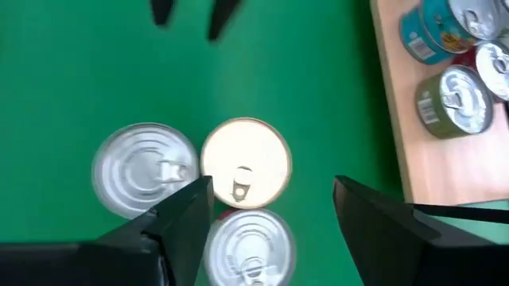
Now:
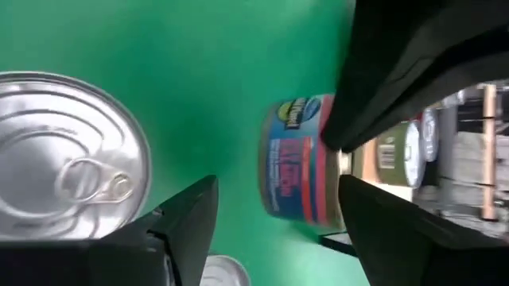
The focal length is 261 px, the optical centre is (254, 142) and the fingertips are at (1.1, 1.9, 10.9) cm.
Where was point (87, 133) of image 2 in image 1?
[161, 147]
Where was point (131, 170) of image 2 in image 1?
[186, 161]
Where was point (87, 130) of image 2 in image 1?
[161, 146]
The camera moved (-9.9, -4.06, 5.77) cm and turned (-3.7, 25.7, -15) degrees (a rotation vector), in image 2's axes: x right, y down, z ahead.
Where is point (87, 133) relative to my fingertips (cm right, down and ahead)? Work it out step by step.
In image 1: (161, 147)
Lens distortion: small
With the camera's turn undone = (161, 147) rotated by (3.7, -25.7, 15) degrees = (-4, 77)
Parallax in x = -4 - 87 = -91 px
Pixels from centre = -4 - 254 = -258 px
Depth = (focal length * move right - pixels from centre * move ahead) / parallax = (261 * (-9.9) - (-258) * 5.77) / (-91) = (-2583.9 - (-1488.66)) / (-91) = -1095.24 / (-91) = 12.0 cm
Right of the camera = (x - centre x) * depth / focal length = (87 - 254) * 12.0 / 261 = -7.7 cm
Down from the camera = (y - centre y) * depth / focal length = (133 - 142) * 12.0 / 261 = -0.4 cm
From the fingertips = (right, down, depth) - fingertips = (-7.7, -0.4, 12.0) - (1.1, 1.9, 10.9) = (-8.8, -2.3, 1.1) cm
Would closing now pinch that exact spot? no
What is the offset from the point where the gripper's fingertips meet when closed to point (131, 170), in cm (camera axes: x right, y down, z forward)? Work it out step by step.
In image 1: (186, 161)
Lens distortion: small
With the camera's turn undone = (186, 161) rotated by (3.7, -25.7, 15) degrees = (33, 105)
Parallax in x = 33 - 131 = -98 px
Pixels from centre = 33 - 254 = -221 px
Depth = (focal length * move right - pixels from centre * move ahead) / parallax = (261 * (-9.9) - (-221) * 5.77) / (-98) = (-2583.9 - (-1275.17)) / (-98) = -1308.73 / (-98) = 13.4 cm
Right of the camera = (x - centre x) * depth / focal length = (131 - 254) * 13.4 / 261 = -6.3 cm
Down from the camera = (y - centre y) * depth / focal length = (170 - 142) * 13.4 / 261 = 1.4 cm
From the fingertips = (right, down, depth) - fingertips = (-6.3, 1.4, 13.4) - (1.1, 1.9, 10.9) = (-7.4, -0.5, 2.5) cm
Would closing now pinch that exact spot? no
